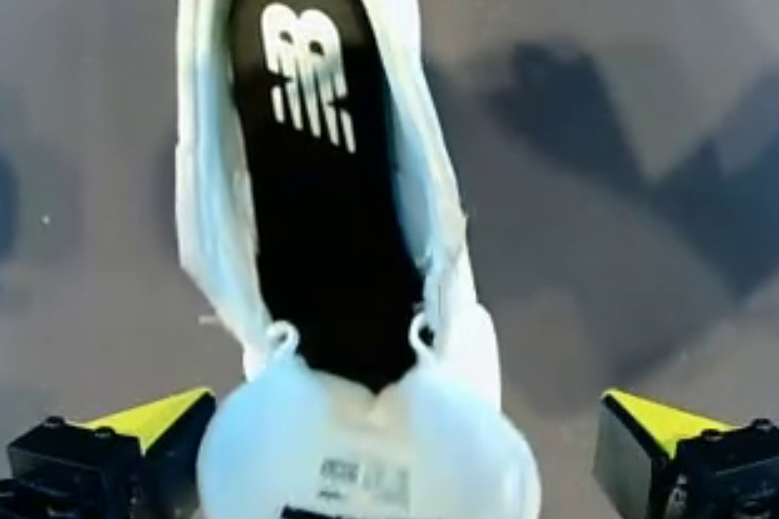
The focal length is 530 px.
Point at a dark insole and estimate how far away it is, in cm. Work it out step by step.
Pixel: (301, 151)
Opposite edges: (250, 185), (391, 161)
Span in pixels = √((391 − 250)² + (185 − 161)²) = 143 px
Actual span ≈ 5.5 cm
Distance from the camera = focal length × actual span ÷ span in pixels = 530 × 5.5 ÷ 143 = 20.4 cm
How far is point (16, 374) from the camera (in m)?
0.244
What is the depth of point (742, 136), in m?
0.244
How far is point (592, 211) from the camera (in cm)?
24.5
